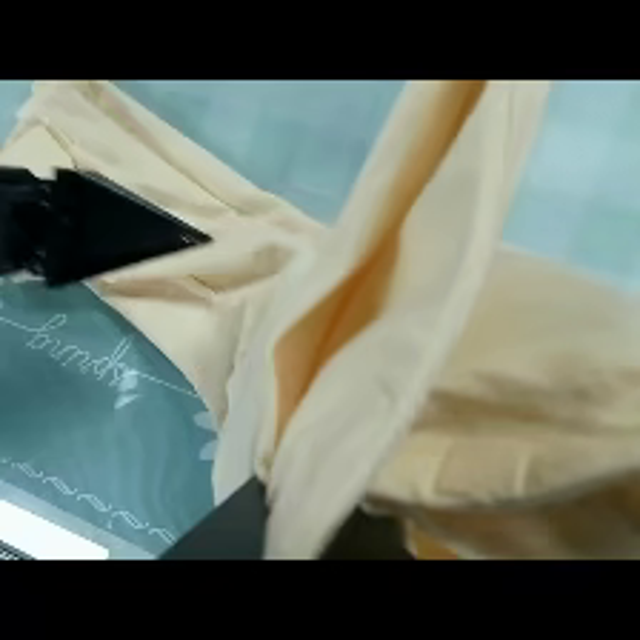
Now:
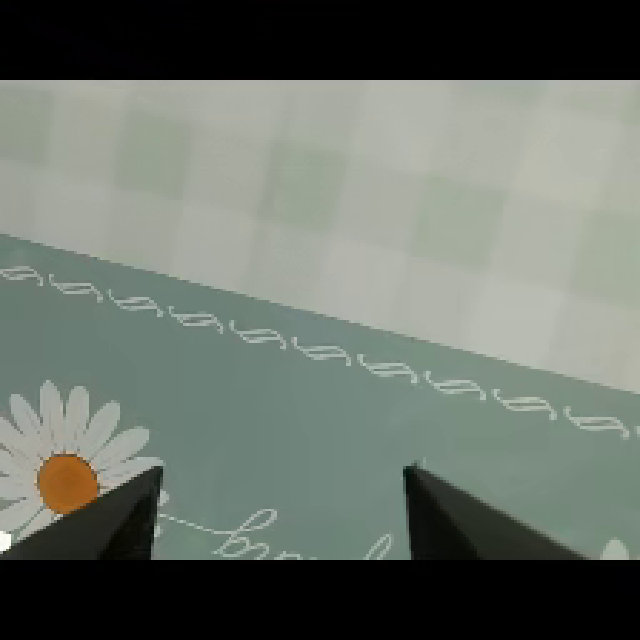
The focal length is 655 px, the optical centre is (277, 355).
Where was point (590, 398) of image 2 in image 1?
out of view
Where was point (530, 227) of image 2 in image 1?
out of view
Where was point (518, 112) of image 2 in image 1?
out of view
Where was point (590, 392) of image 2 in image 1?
out of view
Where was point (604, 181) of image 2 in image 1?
out of view
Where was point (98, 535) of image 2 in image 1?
on the gripper
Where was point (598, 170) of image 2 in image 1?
out of view
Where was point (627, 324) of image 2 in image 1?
out of view
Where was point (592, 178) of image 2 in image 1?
out of view
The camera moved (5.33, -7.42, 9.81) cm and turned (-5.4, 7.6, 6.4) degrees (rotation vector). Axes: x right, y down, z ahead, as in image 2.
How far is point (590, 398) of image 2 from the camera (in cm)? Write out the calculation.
Match in image 1: out of view, so can't triangulate
Depth by eye ≈ 33.3 cm
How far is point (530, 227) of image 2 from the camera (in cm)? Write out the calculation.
Match in image 1: out of view, so can't triangulate
Depth by eye ≈ 32.3 cm
